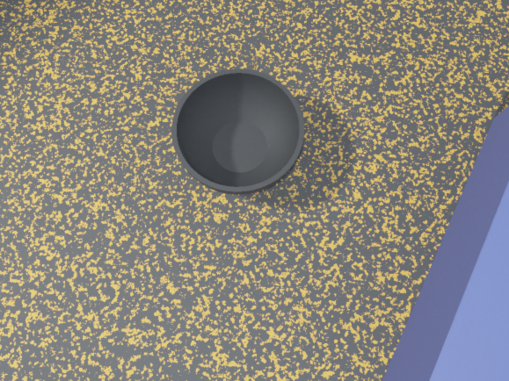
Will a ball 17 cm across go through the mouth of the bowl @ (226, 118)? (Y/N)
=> N.
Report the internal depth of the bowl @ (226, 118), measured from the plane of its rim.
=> 4 cm.
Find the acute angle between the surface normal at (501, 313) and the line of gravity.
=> 0 degrees.
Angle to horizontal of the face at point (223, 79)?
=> 83 degrees.
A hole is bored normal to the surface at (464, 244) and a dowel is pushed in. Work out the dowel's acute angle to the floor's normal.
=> 90 degrees.
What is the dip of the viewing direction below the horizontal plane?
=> 75 degrees.
